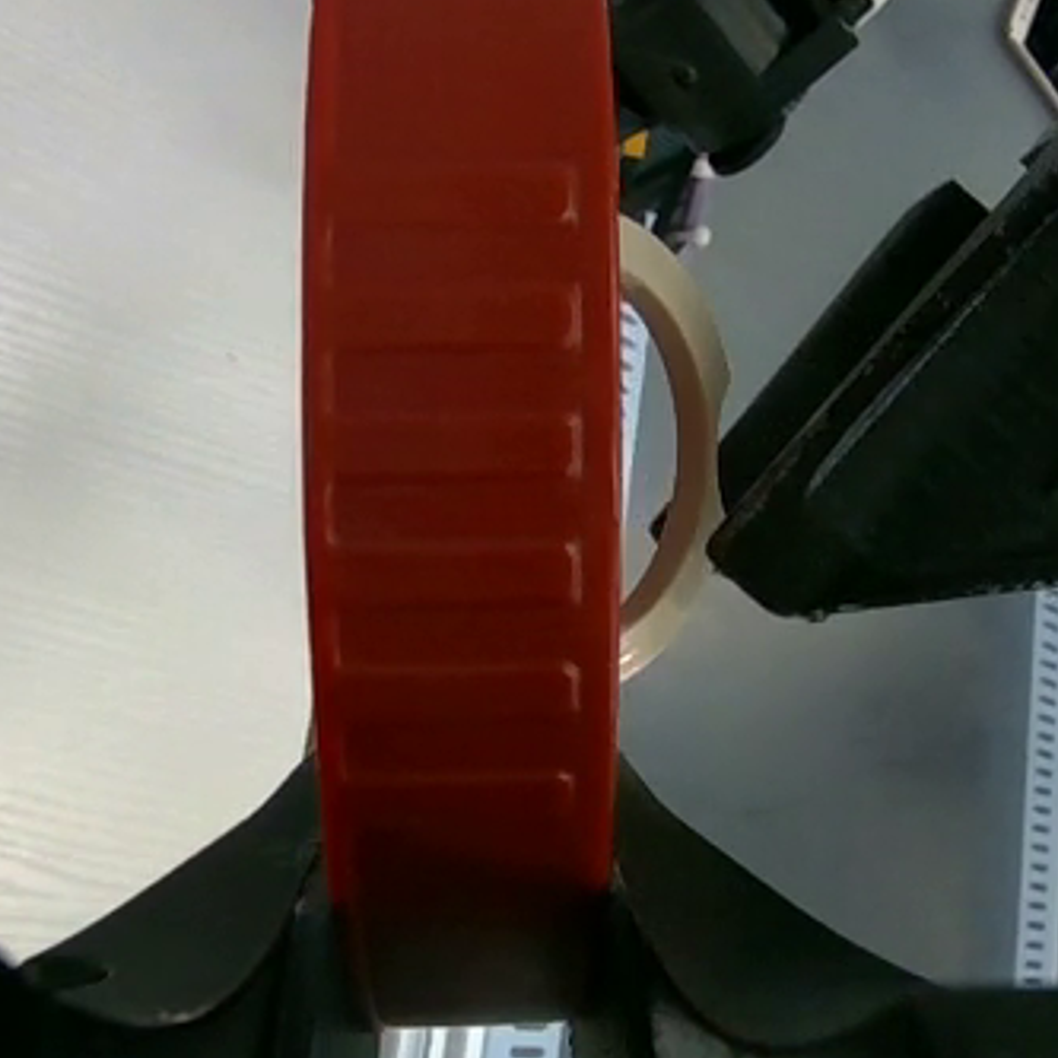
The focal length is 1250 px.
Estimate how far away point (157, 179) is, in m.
0.431
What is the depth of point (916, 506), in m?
0.130
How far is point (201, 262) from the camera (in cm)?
43.9
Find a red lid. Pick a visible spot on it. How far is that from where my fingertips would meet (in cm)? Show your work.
Where the fingertips would meet: pixel (465, 740), depth ≈ 14.9 cm
Red lid: pixel (459, 252), depth ≈ 7.5 cm
Forward = object depth − fingertip depth = 7.5 − 14.9 = -7.4 cm
Right of the fingertips ≈ -0.1 cm
Down from the fingertips ≈ -3.9 cm
Total distance = √(forward² + right² + down²) = √((-7.4)² + (-0.1)² + (-3.9)²) = 8.4 cm
